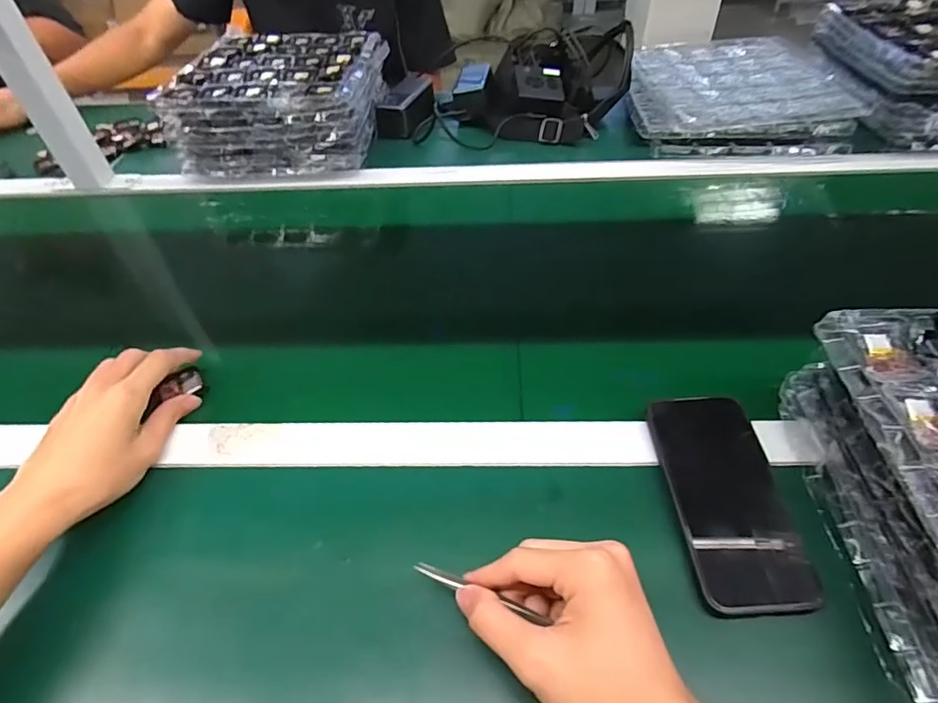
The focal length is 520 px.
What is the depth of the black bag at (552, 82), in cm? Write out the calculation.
Endpoints: (488, 82), (631, 82)
True size: about 23.1 cm
Apparent size = 631 - 488 = 143 px
Distance from the camera = focal length * true size / apparent size = 520 * 23.1 / 143 = 84.0 cm
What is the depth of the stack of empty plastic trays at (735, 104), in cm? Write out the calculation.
Endpoints: (628, 97), (864, 94)
True size: about 37.0 cm
Apparent size = sqrt((864 - 628)^2 + (97 - 94)^2) = 236 px
Distance from the camera = focal length * true size / apparent size = 520 * 37.0 / 236 = 81.5 cm
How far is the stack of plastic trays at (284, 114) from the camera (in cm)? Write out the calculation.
Endpoints: (148, 96), (381, 93)
True size: about 35.7 cm
Apparent size = sqrt((381 - 148)^2 + (96 - 93)^2) = 233 px
Distance from the camera = focal length * true size / apparent size = 520 * 35.7 / 233 = 79.7 cm
